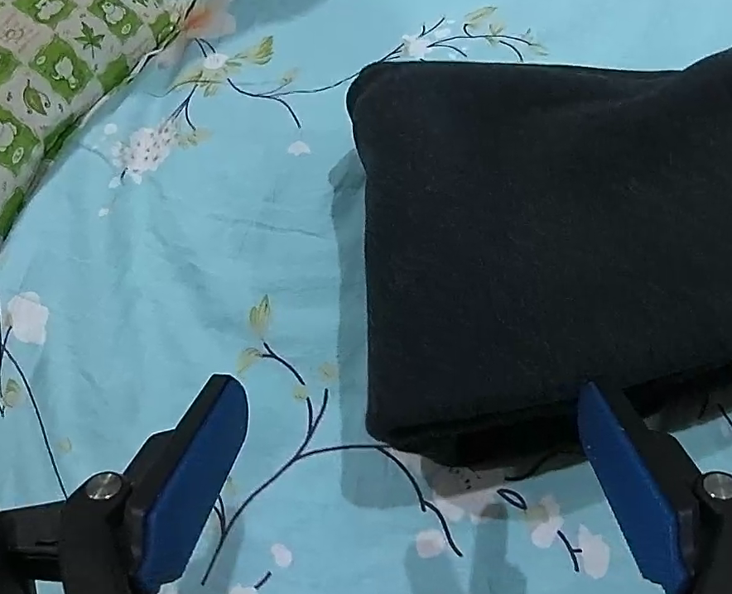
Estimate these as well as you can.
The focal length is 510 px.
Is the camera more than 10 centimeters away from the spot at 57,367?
Yes.

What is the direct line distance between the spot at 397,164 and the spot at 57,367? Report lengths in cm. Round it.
Close to 20 centimeters.

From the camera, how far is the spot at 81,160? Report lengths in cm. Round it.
It's roughly 30 centimeters from the lens.

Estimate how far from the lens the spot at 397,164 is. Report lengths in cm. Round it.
Roughly 18 centimeters from the viewpoint.

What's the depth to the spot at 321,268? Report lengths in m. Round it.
Looks like 0.24 meters.

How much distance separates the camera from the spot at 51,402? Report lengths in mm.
It's roughly 217 millimeters from the lens.

